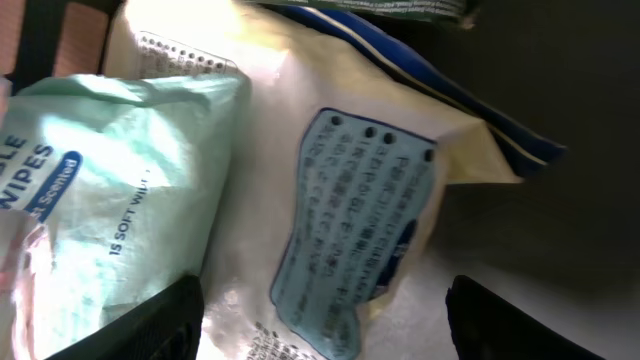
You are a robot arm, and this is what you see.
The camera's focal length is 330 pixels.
Which side of the fingers is the wipes pack located at [132, 235] on, and how far over?
0.048 meters to the left
What's the horizontal offset of the white packet located at [356, 146] from the tool tip in this view?
0.009 meters to the right
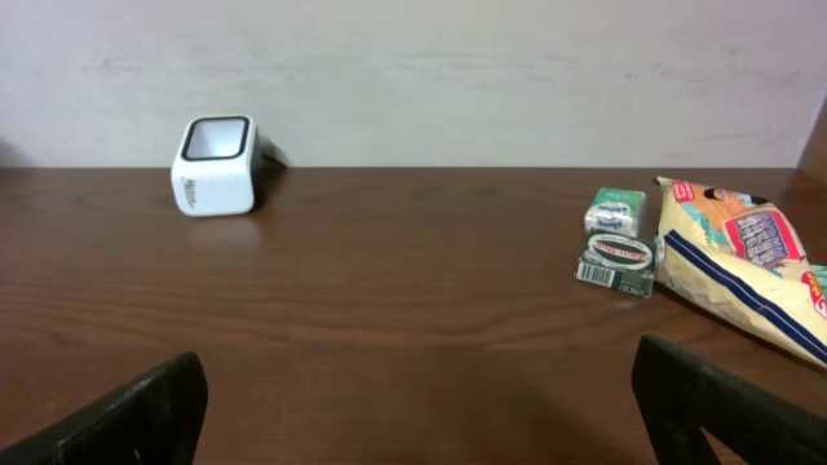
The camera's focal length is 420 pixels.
Which side of the fingers is the white barcode scanner located at [216, 163] on, and how far over?
0.218 meters to the left
What's the horizontal offset of the pale yellow Kleenex tissue pack located at [733, 265] from the tool tip in this view?
0.241 meters to the right
